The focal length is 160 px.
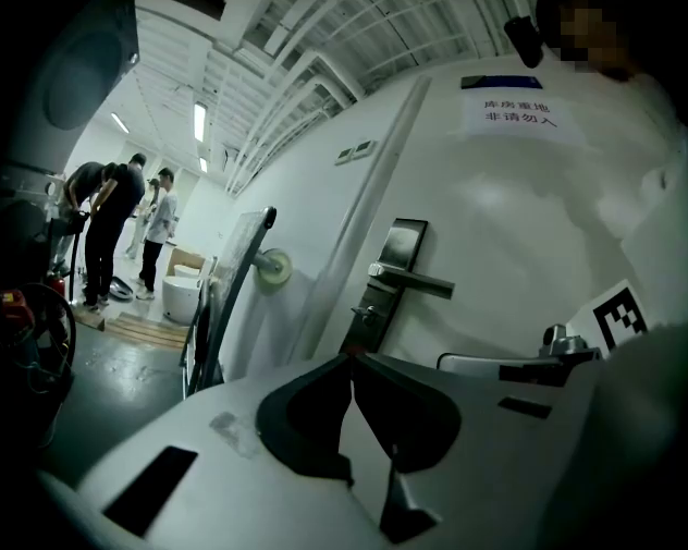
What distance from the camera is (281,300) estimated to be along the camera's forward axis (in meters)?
0.570

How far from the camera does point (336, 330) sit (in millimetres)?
333

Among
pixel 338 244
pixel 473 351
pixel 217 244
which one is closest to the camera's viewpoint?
pixel 473 351

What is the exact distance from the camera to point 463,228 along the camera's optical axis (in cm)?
23.5

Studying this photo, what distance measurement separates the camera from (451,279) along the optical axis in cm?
22.9

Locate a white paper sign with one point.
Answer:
(520,112)

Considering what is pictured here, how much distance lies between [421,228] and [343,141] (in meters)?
0.744

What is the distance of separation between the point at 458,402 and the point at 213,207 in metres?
5.373

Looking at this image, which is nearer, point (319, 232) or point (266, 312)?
point (319, 232)

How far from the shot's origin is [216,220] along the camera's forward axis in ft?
11.968

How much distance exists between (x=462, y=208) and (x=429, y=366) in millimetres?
271

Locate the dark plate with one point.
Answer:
(502,83)

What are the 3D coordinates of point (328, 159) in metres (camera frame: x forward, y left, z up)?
(0.732, 0.082, 0.586)

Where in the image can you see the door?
(562, 247)

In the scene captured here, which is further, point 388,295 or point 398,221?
point 398,221

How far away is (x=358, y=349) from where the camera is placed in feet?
0.922

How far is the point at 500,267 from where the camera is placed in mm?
185

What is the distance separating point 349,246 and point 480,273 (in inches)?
11.12

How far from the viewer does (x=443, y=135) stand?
0.301m

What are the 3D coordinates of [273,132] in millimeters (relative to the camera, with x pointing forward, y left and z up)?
(1517, 849, 1704)
